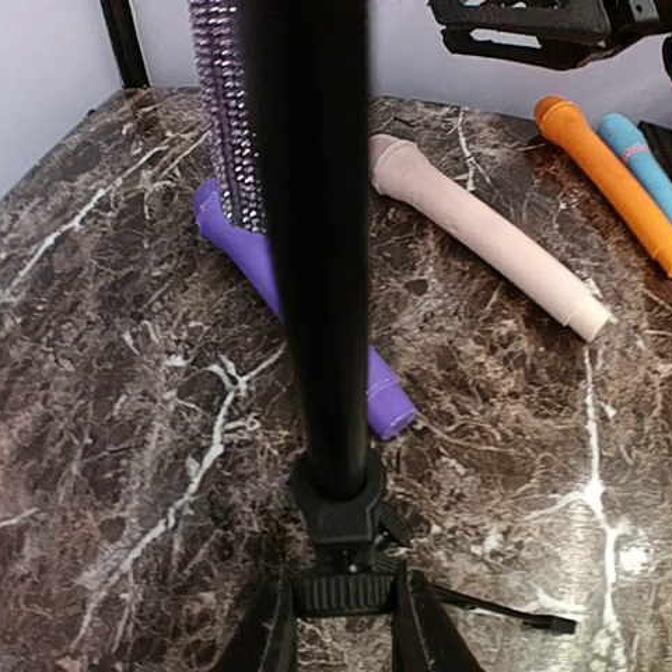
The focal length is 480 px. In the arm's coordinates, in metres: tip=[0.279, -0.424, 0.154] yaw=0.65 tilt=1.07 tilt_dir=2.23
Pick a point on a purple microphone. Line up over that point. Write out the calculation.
Purple microphone: pixel (391, 409)
Going straight down, the gripper lands at: (350, 625)
Gap right in the image: about 0.023 m
Gap up in the image: about 0.106 m
Image right, in the arm's axes = (cos(yaw), sin(yaw)) = (cos(0.65), sin(0.65)) = (0.796, 0.605)
Image up, in the arm's axes = (-sin(yaw), cos(yaw)) = (-0.605, 0.796)
Move = gap right * image right + gap up * image up = 0.023 * (0.796, 0.605) + 0.106 * (-0.605, 0.796) = (-0.046, 0.098) m
Goal = tip + move = (0.279, -0.424) + (-0.046, 0.098) = (0.233, -0.326) m
Length of the move = sqrt((-0.046)^2 + 0.098^2) = 0.108 m
Lined up already (within 0.02 m)? 0.108 >= 0.02, so no
